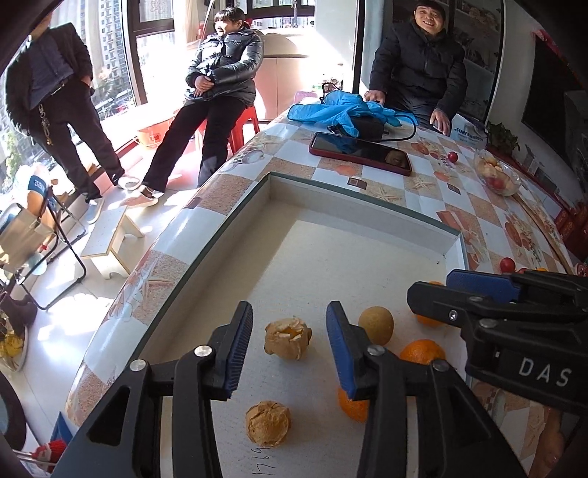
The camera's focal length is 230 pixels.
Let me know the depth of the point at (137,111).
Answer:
about 121.7 cm
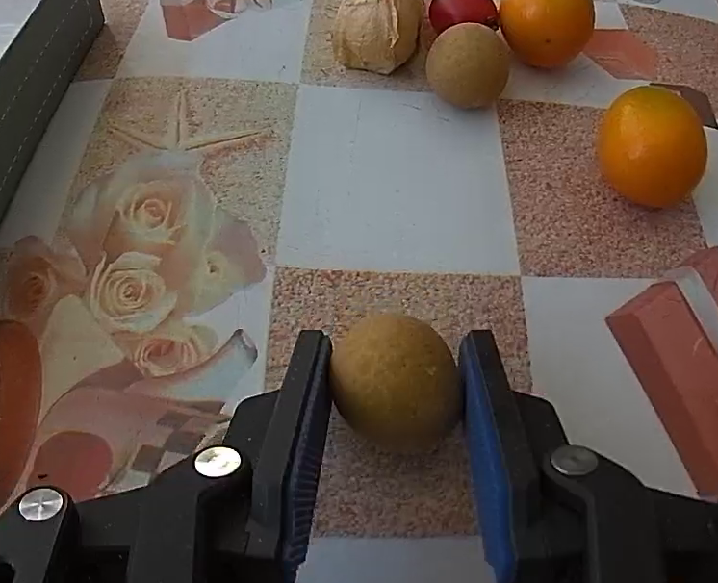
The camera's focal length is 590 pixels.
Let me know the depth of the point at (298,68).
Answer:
about 18.1 cm
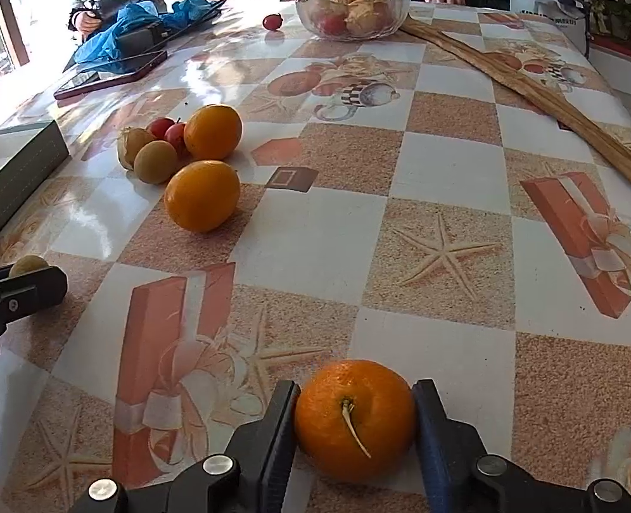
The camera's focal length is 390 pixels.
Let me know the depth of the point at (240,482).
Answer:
about 7.2 cm
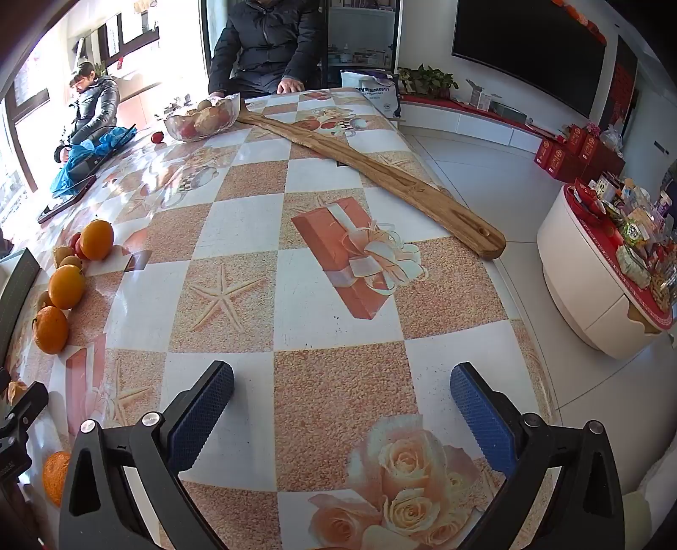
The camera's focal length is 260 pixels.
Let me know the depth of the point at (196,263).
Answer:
about 15.1 cm
